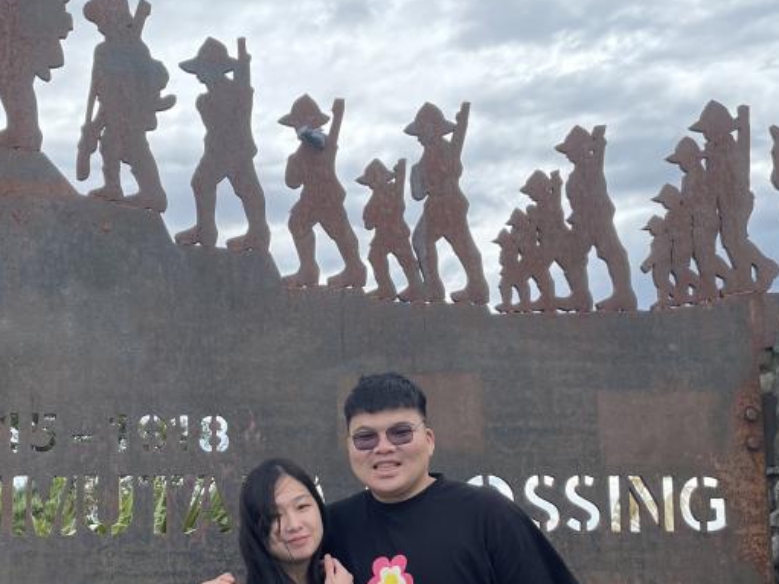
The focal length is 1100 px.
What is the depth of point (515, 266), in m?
4.008
